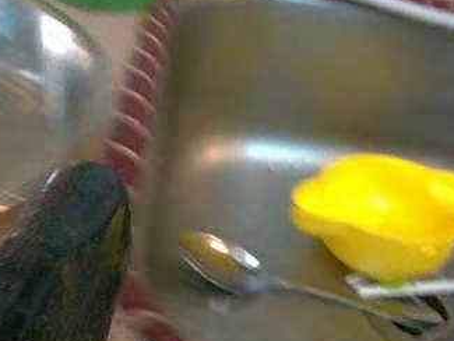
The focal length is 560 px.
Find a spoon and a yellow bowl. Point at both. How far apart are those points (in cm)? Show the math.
Spoon: pixel (220, 262), depth ≈ 36.1 cm
Yellow bowl: pixel (390, 215), depth ≈ 40.8 cm
Gap across the image ≈ 12.2 cm
Depth gap = 40.8 − 36.1 = 4.7 cm
Straight-line distance = √(gap across the image² + depth gap²) = √(12.2² + 4.7²) = 13.1 cm
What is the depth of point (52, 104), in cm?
21.7
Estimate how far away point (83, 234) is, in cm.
7.9
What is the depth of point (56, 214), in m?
0.082
